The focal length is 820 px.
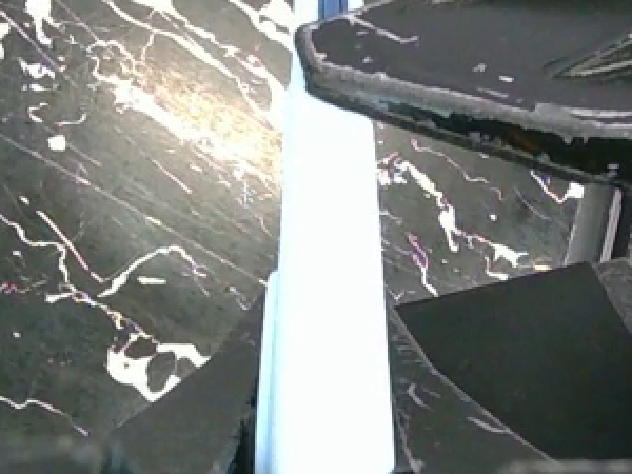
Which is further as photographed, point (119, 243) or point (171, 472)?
point (119, 243)

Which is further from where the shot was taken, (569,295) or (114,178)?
(114,178)

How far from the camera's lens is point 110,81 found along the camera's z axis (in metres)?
0.338

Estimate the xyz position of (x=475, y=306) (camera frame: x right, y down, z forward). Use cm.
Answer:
(3.6, 1.5, 18.3)

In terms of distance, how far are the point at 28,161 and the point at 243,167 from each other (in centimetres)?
8.9

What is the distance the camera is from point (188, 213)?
34.3cm

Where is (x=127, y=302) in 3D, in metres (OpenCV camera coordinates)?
(-0.073, 0.025, 0.324)

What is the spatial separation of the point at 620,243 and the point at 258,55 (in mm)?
238

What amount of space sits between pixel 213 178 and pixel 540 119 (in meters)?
0.260

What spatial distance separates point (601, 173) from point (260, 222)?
0.263m

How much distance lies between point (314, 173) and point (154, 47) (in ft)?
0.872

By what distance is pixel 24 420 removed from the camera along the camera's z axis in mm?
297

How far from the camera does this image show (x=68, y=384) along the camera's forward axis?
12.08 inches

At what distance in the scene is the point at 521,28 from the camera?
115mm

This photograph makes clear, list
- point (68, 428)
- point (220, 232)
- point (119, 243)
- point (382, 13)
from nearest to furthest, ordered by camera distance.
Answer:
point (382, 13), point (68, 428), point (119, 243), point (220, 232)

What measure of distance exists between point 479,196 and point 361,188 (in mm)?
329

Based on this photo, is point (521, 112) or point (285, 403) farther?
point (521, 112)

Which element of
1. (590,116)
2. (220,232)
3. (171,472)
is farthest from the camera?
(220,232)

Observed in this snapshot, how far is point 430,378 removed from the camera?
104mm

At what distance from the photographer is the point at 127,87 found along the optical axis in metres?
0.341

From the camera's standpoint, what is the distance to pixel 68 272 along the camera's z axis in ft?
1.032

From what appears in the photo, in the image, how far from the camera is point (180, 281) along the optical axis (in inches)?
13.20

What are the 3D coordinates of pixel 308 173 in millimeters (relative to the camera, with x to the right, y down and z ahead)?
(-1, -8, 104)
